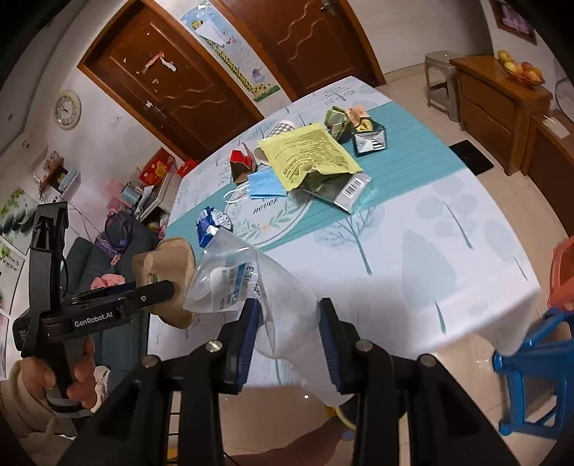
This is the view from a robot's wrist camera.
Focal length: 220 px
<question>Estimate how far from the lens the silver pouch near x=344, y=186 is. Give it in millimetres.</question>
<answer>About 267 mm.</answer>
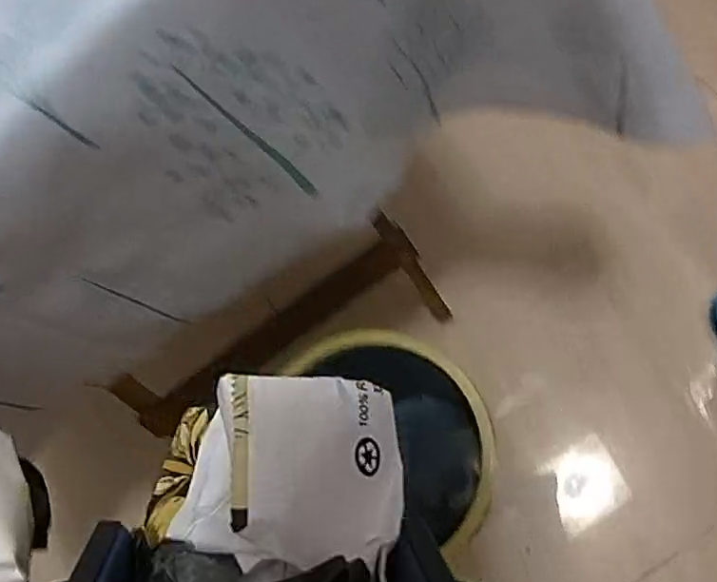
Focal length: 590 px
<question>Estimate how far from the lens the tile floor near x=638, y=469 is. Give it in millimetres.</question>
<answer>About 654 mm.</answer>
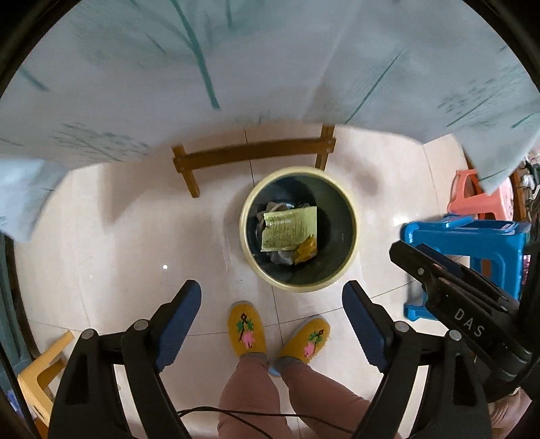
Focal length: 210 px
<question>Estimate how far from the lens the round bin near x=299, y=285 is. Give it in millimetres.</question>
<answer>About 381 mm.</answer>
